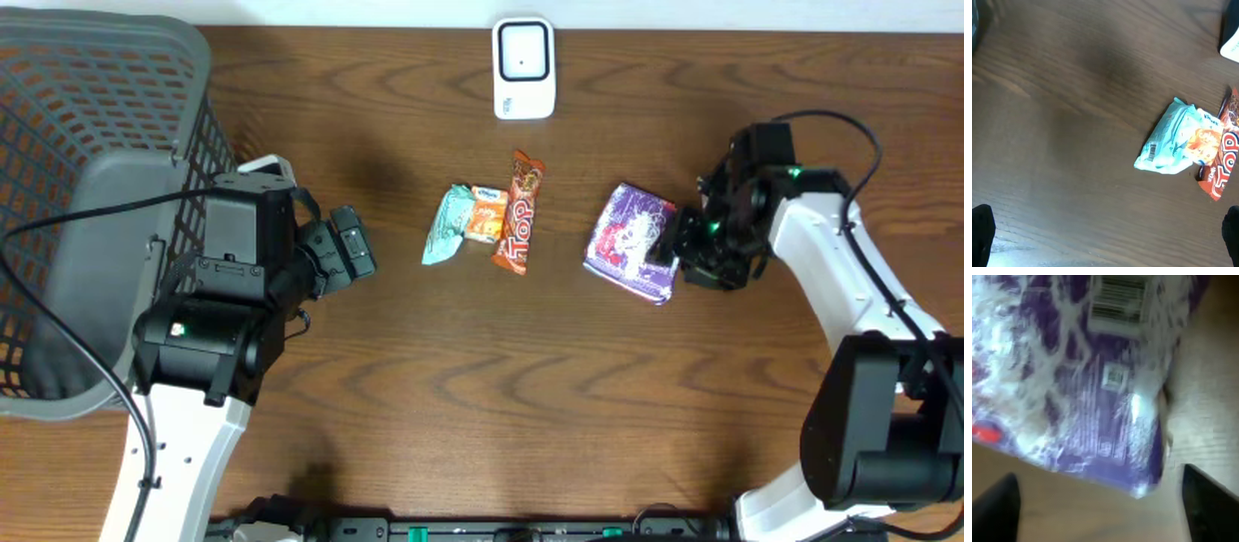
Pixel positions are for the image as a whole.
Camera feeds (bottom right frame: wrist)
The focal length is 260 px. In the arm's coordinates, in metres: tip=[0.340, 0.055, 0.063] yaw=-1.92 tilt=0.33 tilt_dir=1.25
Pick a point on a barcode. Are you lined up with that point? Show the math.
Barcode: at (1120, 290)
Where the gripper would land: (1133, 404)
Gap right in the picture ≈ 0.000 m
Gap up in the picture ≈ 0.066 m
Picture right, in the arm's axes = (cos(yaw), sin(yaw)) = (cos(-1.92), sin(-1.92)) = (-0.342, -0.940)
Picture up, in the arm's axes = (-sin(yaw), cos(yaw)) = (0.940, -0.342)
Move = gap right · picture right + gap up · picture up = 0.000 · (-0.342, -0.940) + 0.066 · (0.940, -0.342) = (0.062, -0.023) m
Target = tip + move = (0.340, 0.055) + (0.062, -0.023) = (0.402, 0.032) m
Distance to move = √(0.062² + (-0.023)²) = 0.066 m
Lined up (within 0.02 m)? 0.066 ≥ 0.02, so no
